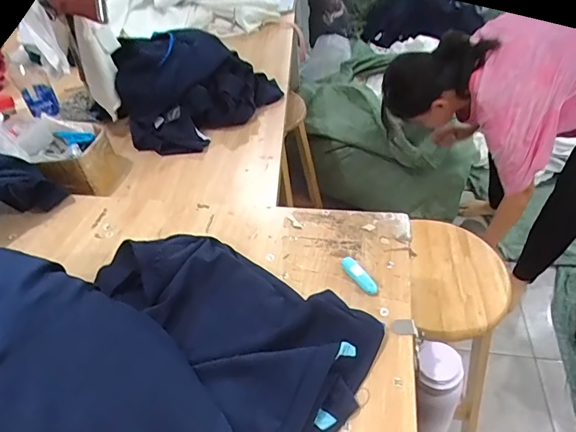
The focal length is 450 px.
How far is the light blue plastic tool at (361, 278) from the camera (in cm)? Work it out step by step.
Edge pixels: (342, 258), (376, 294)
Real size across the view ≈ 6.9 cm
Apparent size = √((376 - 342)² + (294 - 258)²) = 50 px
Distance from the camera = focal length × real size / apparent size = 450 × 6.9 / 50 = 62.1 cm
